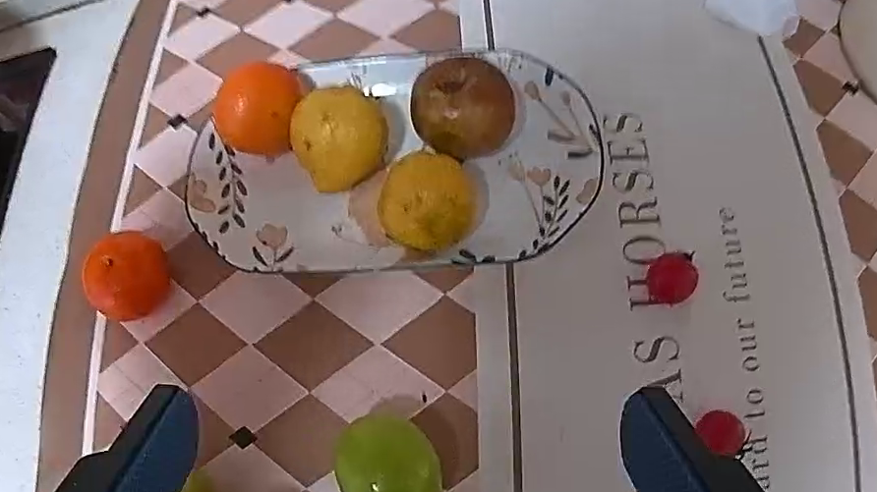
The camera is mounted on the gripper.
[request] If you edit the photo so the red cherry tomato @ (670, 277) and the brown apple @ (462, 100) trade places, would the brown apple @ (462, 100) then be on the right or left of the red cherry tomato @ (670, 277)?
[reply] right
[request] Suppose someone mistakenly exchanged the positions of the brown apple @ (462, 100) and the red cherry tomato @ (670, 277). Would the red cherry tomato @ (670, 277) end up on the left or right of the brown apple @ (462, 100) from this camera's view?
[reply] left
